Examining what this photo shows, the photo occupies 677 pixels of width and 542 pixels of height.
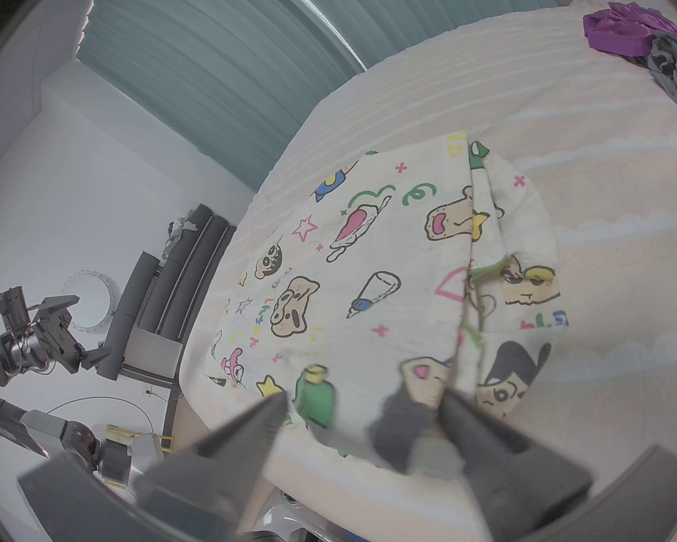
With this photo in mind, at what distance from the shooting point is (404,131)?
265 mm

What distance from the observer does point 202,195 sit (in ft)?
5.833

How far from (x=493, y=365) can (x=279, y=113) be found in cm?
199.3

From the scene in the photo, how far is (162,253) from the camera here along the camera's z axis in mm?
1615

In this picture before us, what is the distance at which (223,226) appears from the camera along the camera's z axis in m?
1.925

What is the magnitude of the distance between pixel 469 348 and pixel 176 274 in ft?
6.582

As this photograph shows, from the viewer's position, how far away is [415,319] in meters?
0.096

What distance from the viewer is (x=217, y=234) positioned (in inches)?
73.45

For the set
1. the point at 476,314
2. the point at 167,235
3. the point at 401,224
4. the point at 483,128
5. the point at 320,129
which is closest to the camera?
the point at 476,314

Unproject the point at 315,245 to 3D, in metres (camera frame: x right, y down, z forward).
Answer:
(-0.019, -0.021, 0.178)

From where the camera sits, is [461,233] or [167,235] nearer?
[461,233]

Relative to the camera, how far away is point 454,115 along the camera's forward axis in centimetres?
21.2

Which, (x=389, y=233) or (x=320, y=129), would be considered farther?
(x=320, y=129)

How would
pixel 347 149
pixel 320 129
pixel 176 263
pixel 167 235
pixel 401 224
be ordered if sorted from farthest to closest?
1. pixel 167 235
2. pixel 176 263
3. pixel 320 129
4. pixel 347 149
5. pixel 401 224

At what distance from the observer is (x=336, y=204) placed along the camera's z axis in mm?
168

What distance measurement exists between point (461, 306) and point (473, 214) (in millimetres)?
54

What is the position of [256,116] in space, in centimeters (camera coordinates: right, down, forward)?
(-69.6, -128.2, 151.1)

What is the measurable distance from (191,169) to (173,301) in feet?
3.926

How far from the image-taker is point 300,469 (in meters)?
0.122

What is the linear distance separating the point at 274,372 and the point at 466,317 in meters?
0.116

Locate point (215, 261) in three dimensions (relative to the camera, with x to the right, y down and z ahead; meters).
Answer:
(-1.134, -0.101, 1.824)

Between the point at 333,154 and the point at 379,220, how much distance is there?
0.313m
